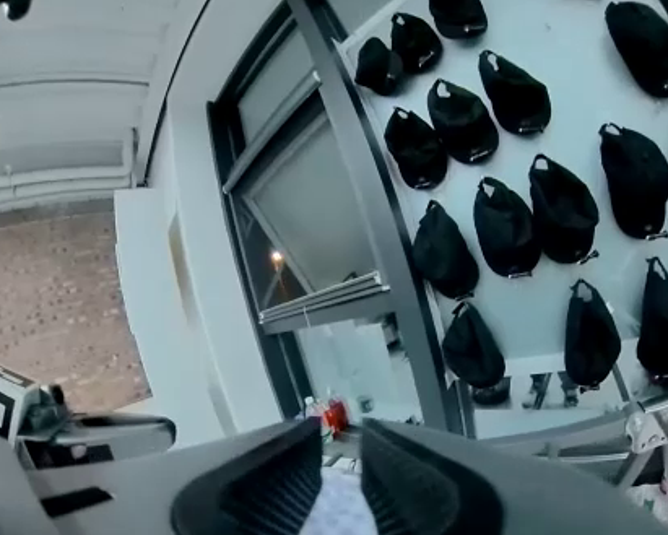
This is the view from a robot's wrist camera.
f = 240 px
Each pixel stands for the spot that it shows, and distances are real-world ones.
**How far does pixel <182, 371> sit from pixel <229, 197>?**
Around 95.5 centimetres.

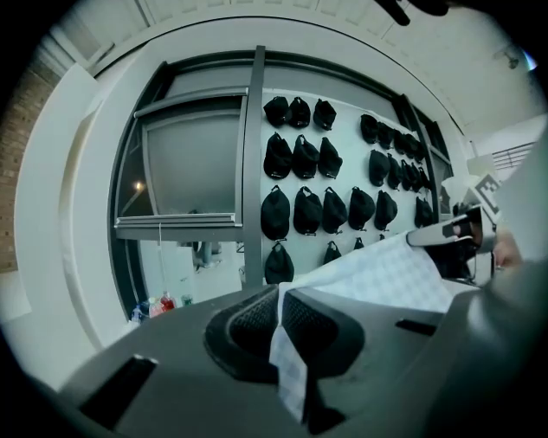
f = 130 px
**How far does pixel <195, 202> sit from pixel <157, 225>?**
Around 32.1 centimetres.

